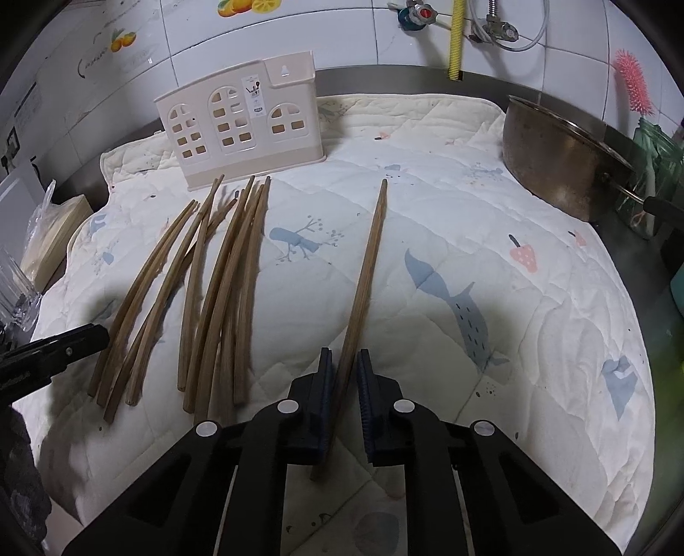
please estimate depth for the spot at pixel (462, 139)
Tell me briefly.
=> About 31.7 centimetres from the camera.
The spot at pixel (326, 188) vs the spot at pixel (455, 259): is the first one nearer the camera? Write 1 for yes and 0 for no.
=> 0
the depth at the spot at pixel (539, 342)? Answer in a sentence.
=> The camera is 11.8 centimetres from the spot at pixel (539, 342).
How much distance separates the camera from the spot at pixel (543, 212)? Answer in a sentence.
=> It's 19.6 centimetres away.
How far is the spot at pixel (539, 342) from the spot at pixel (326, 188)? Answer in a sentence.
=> It comes to 22.1 centimetres.
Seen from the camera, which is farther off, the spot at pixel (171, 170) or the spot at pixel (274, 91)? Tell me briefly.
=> The spot at pixel (171, 170).
